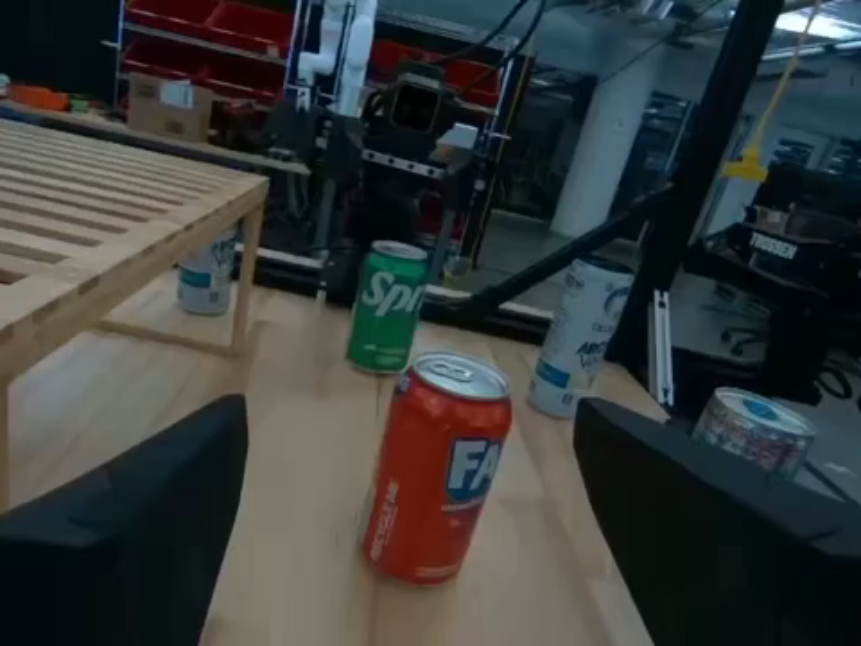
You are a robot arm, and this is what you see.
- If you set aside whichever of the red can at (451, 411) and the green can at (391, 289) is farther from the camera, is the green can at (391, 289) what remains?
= no
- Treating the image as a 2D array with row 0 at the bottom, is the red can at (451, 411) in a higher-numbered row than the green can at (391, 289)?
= no
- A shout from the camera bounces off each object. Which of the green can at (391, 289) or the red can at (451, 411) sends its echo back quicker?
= the red can
